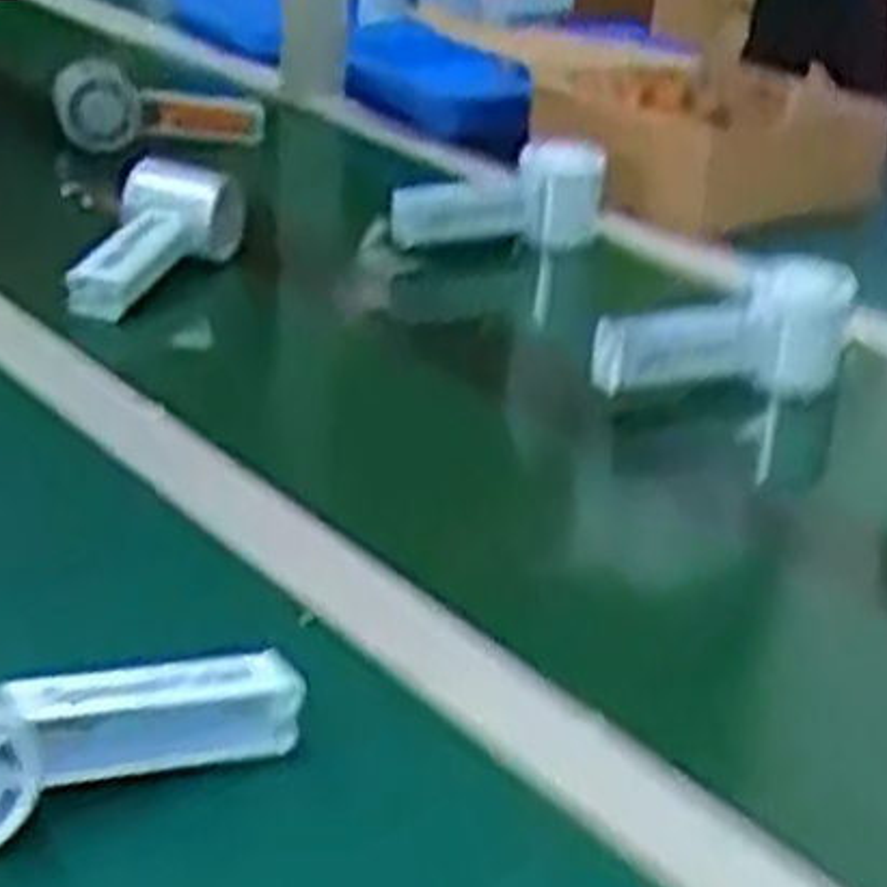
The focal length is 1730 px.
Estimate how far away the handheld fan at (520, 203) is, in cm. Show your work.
Edges: (391, 194), (603, 194)
Physical size ≈ 13.9 cm
Size in the image = 603 - 391 = 212 px
Distance = focal length × physical size / size in the image = 1730 × 13.9 / 212 = 113.4 cm
